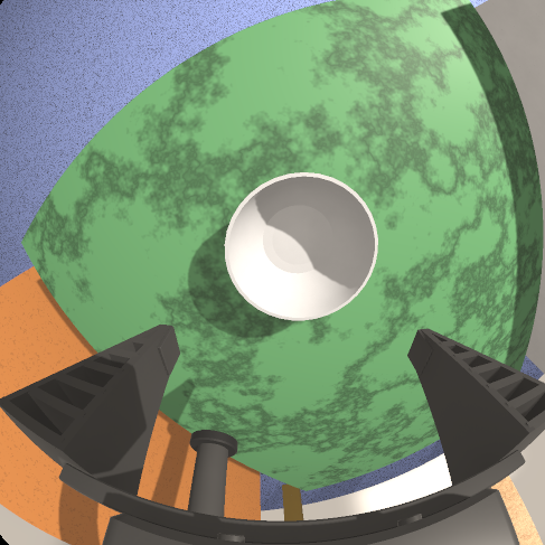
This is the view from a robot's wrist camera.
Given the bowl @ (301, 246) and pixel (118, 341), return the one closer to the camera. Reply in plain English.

Between the bowl @ (301, 246) and pixel (118, 341), the one that comes first in depth is the bowl @ (301, 246).

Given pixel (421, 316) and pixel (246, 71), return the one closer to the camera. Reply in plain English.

Between pixel (421, 316) and pixel (246, 71), the one that comes first in depth is pixel (246, 71).

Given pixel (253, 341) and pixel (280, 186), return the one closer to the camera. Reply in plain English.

Between pixel (253, 341) and pixel (280, 186), the one that comes first in depth is pixel (280, 186).

